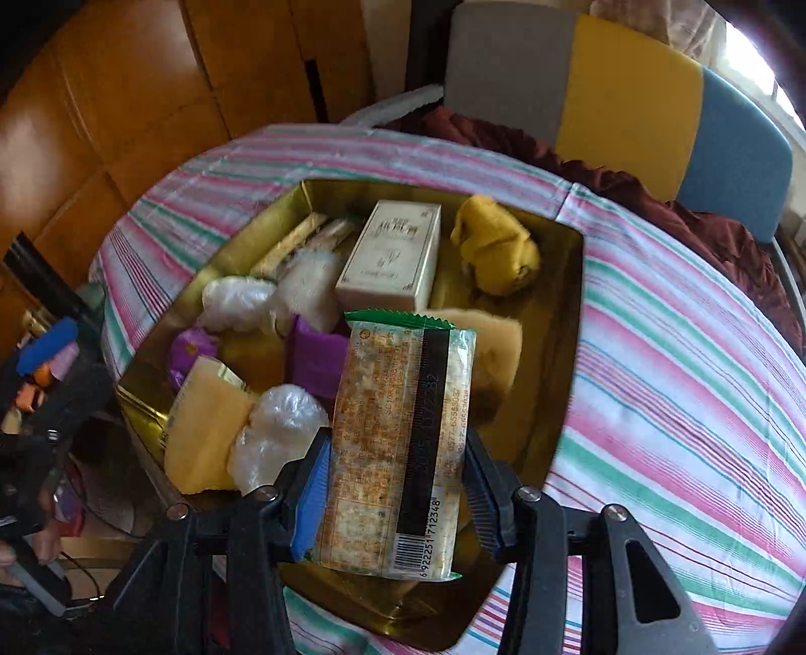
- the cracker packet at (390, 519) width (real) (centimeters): 5
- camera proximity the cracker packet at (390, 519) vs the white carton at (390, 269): cracker packet
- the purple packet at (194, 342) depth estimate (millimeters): 197
